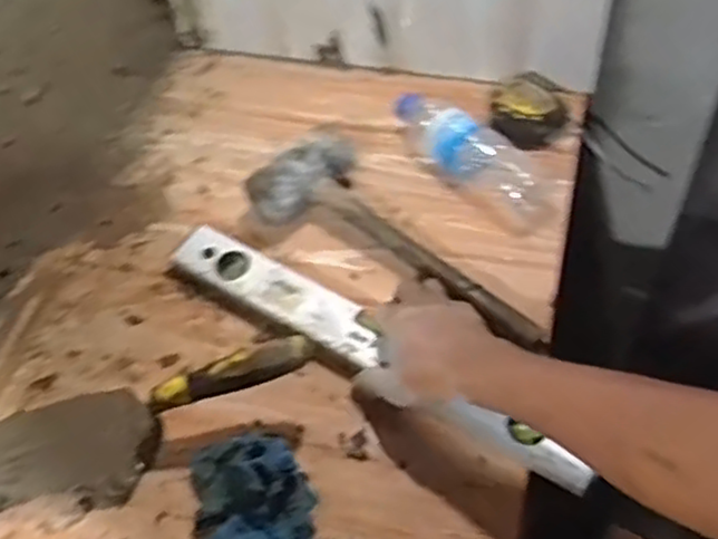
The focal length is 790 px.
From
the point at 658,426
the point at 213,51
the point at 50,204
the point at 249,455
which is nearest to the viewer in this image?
the point at 658,426

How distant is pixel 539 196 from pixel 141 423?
45.7 cm

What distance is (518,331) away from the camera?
734 millimetres

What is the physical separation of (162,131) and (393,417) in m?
0.51

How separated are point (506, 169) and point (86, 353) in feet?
1.52

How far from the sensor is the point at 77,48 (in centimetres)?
91.9

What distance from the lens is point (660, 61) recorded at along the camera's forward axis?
95.4 cm

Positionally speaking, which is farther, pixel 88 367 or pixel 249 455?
pixel 88 367

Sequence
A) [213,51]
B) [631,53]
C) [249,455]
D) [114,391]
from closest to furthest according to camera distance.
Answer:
[249,455] < [114,391] < [631,53] < [213,51]

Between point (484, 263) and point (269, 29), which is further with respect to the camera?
point (269, 29)

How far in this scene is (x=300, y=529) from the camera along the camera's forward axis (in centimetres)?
62.7

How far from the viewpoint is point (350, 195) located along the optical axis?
2.790ft

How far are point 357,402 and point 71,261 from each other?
35.9 centimetres

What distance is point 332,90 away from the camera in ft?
3.31

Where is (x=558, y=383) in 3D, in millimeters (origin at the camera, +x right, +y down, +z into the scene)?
(144, 82, 567)

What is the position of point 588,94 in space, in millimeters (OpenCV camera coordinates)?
(290, -221, 976)

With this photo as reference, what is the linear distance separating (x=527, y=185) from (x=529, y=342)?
0.19m

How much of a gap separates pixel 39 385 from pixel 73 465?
0.10m

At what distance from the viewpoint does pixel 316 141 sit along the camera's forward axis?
0.85m

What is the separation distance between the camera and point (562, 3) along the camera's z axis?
2.910 ft

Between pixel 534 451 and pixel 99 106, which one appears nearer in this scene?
pixel 534 451

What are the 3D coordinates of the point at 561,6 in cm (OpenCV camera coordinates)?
(23.4, -30.3, 88.9)

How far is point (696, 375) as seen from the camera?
6.330 ft
